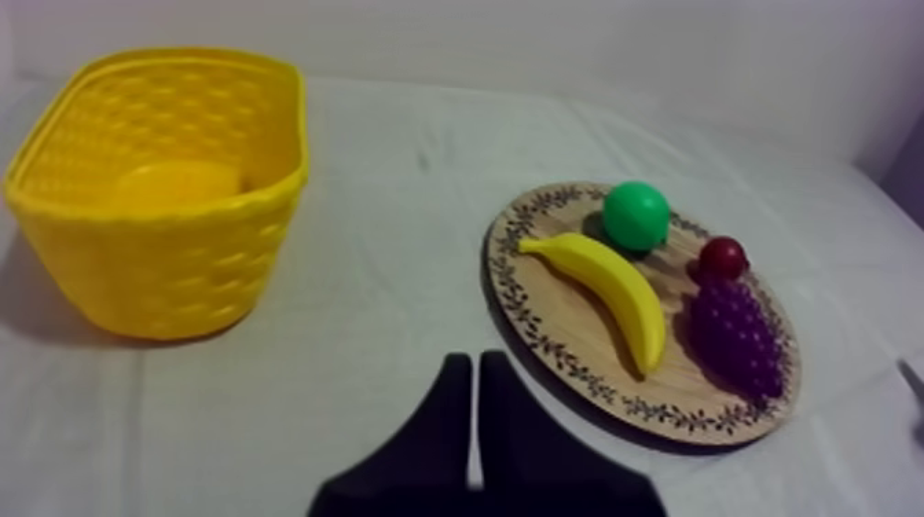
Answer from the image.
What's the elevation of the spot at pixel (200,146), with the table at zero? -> Its height is 2.4 centimeters.
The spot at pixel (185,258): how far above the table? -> It's 8.5 centimeters up.
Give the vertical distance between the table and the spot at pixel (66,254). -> It's 8.6 centimeters up.
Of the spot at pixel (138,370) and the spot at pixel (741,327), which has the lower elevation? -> It's the spot at pixel (138,370).
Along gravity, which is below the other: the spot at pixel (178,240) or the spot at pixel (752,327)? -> The spot at pixel (752,327) is lower.
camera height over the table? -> The camera is at 28.0 centimeters.
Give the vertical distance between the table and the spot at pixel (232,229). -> Its height is 9.8 centimeters.
